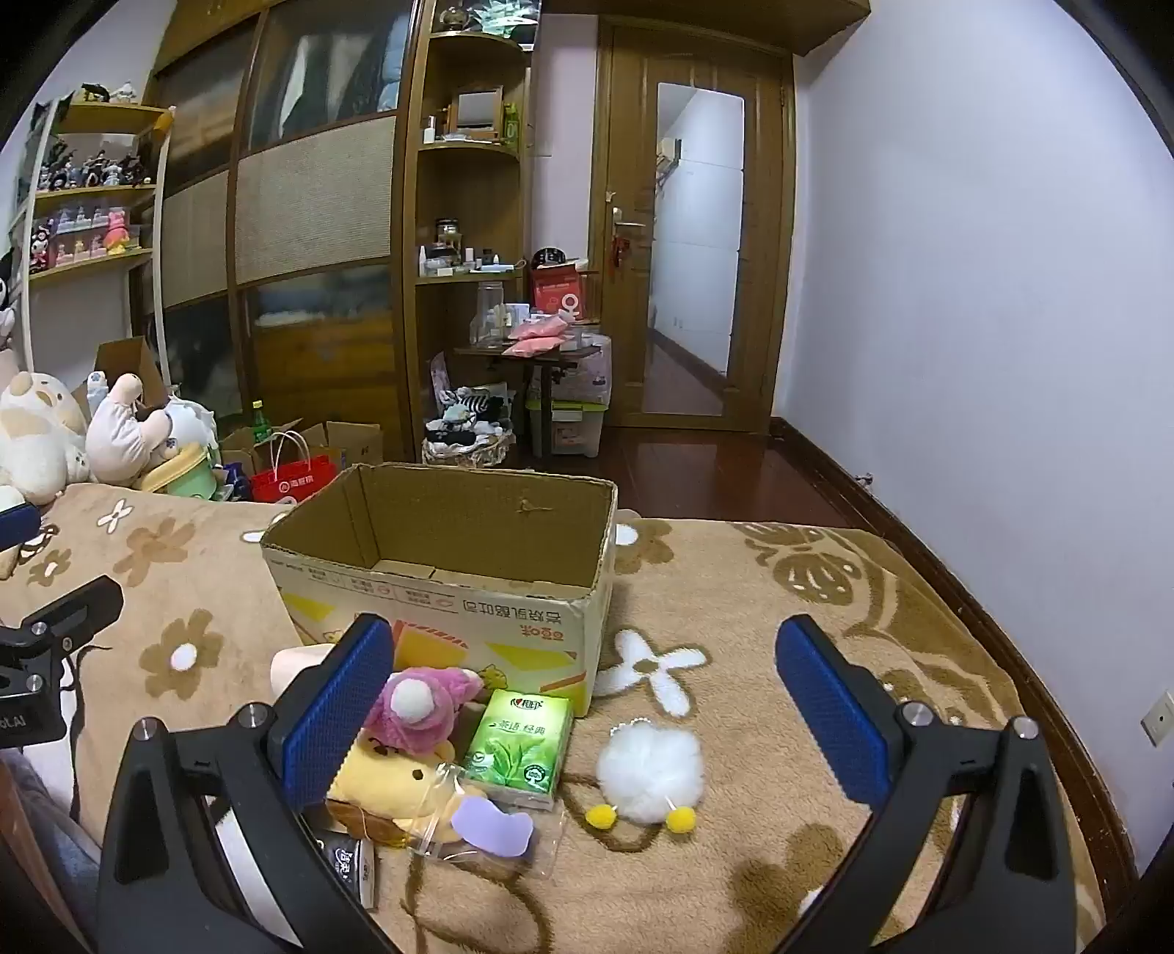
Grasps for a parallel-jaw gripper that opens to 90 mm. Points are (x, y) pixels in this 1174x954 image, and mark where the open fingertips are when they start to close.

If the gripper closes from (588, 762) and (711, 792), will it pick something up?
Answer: Yes

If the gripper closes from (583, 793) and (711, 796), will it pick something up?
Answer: Yes

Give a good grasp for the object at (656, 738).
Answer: [[575, 774], [717, 798]]

